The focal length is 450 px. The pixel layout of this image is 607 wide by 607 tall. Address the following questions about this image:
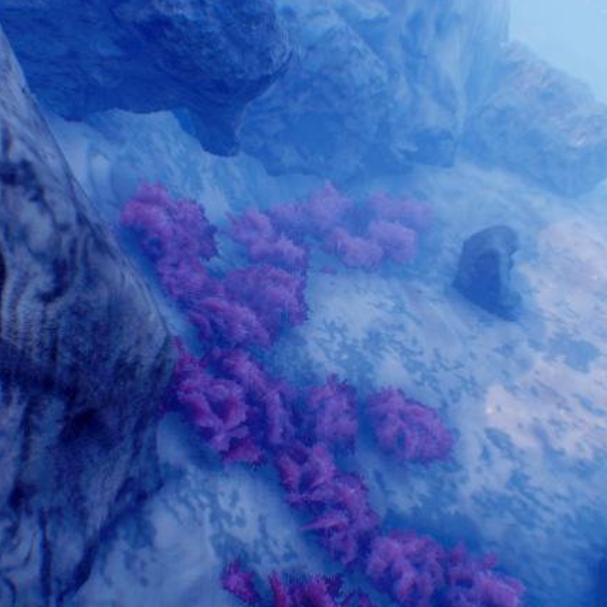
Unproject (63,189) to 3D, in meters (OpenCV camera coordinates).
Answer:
(-1.49, -0.70, 2.84)

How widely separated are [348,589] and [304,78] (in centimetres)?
1017

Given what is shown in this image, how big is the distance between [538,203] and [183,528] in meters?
13.5

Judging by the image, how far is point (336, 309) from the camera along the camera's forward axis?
9396 mm

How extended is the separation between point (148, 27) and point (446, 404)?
782 centimetres

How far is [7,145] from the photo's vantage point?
2505 mm

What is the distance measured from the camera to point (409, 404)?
7971mm

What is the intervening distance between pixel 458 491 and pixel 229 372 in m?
4.33

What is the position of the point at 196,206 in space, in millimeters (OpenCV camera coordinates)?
(-1821, -1636, 7792)

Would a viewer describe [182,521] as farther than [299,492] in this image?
No

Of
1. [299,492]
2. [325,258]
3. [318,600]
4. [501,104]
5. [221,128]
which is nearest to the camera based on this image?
[318,600]

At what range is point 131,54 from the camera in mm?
7037

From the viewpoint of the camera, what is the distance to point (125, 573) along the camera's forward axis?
379 cm

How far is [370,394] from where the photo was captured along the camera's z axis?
808cm

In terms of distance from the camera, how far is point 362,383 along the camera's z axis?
846 centimetres

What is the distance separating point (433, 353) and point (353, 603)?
5188 millimetres

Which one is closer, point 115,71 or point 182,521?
point 182,521

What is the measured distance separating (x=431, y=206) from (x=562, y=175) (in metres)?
5.22

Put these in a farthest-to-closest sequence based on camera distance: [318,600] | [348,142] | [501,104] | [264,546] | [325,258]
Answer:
[501,104] > [348,142] > [325,258] > [264,546] > [318,600]

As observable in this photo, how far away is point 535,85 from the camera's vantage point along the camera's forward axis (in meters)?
15.9

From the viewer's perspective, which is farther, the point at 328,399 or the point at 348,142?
the point at 348,142

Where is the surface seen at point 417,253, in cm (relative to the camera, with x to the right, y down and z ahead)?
(296, -128, 1187)

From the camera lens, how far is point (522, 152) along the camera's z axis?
1510cm
